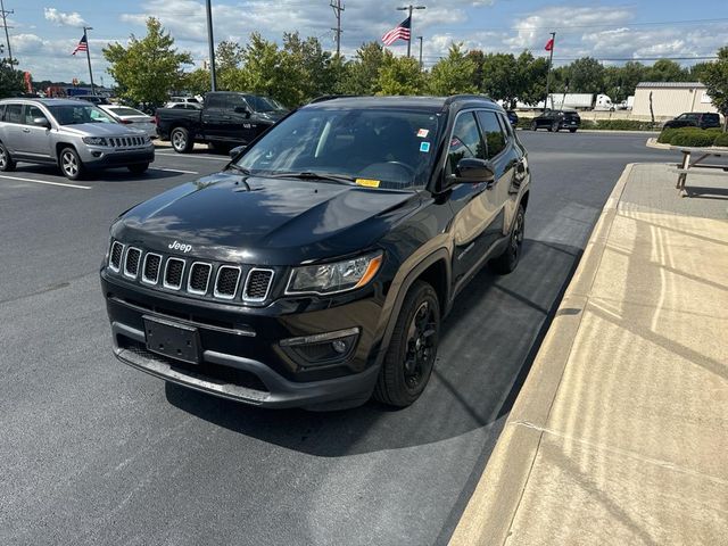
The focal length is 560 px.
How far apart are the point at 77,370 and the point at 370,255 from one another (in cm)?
232

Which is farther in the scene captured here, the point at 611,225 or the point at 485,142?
the point at 611,225

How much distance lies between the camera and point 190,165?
49.1 feet

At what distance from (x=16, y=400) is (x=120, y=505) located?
1.33 m

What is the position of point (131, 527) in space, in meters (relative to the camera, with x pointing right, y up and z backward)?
(-1.01, -1.10, -2.43)

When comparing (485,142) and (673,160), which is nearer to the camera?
(485,142)

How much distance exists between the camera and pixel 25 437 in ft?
9.99

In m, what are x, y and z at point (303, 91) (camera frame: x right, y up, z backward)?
(-3.59, 10.70, -32.97)

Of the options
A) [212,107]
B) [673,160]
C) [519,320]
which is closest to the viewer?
[519,320]

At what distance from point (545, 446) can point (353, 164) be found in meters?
2.14

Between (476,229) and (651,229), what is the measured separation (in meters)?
4.96

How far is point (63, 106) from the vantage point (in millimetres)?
12414

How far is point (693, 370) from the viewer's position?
3.71 m

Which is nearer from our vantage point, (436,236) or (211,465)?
(211,465)

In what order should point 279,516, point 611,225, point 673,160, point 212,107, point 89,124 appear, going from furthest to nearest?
1. point 673,160
2. point 212,107
3. point 89,124
4. point 611,225
5. point 279,516

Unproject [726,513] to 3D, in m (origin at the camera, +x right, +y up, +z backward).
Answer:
(1.57, -1.04, -2.43)

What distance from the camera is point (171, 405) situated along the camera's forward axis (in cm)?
338

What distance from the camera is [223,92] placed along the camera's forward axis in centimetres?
1716

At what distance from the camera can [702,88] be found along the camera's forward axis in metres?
66.5

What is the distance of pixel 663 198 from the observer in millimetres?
11008

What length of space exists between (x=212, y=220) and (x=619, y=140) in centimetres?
3517

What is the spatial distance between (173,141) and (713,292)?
16.8 meters

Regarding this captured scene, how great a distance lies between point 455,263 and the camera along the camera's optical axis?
380cm
